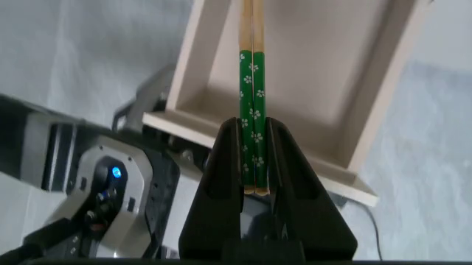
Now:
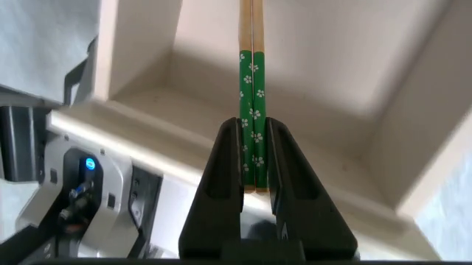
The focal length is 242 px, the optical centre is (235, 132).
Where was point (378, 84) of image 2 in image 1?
[338, 103]
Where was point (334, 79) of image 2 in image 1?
[310, 102]
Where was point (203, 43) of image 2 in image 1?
[226, 82]
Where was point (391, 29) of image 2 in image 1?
[340, 70]
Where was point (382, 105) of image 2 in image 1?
[342, 117]
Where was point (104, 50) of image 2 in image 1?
[176, 80]
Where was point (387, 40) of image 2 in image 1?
[339, 77]
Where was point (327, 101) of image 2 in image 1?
[307, 116]
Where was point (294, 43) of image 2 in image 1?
[283, 80]
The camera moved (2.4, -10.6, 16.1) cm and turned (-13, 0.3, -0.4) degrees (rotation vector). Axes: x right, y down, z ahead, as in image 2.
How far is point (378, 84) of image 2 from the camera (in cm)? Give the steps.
Same point in image 1: (338, 103)
Lens distortion: small
Corrected for the turn = (338, 103) rotated by (13, -0.3, 0.4) degrees = (343, 46)
Parallax in y = 46 − 84 = -38 px
Pixels from centre = 46 − 132 = -86 px
Depth = (focal length × move down − pixels from centre × move ahead) / parallax = (242 × (-10.6) − (-86) × 16.1) / (-38) = (-2565.2 − (-1384.6)) / (-38) = -1180.6 / (-38) = 31.1 cm
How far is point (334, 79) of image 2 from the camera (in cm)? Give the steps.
Same point in image 1: (310, 102)
Lens distortion: small
Corrected for the turn = (310, 102) rotated by (13, -0.3, 0.4) degrees = (313, 44)
Parallax in y = 44 − 79 = -35 px
Pixels from centre = 44 − 132 = -88 px
Depth = (focal length × move down − pixels from centre × move ahead) / parallax = (242 × (-10.6) − (-88) × 16.1) / (-35) = (-2565.2 − (-1416.8)) / (-35) = -1148.4 / (-35) = 32.8 cm
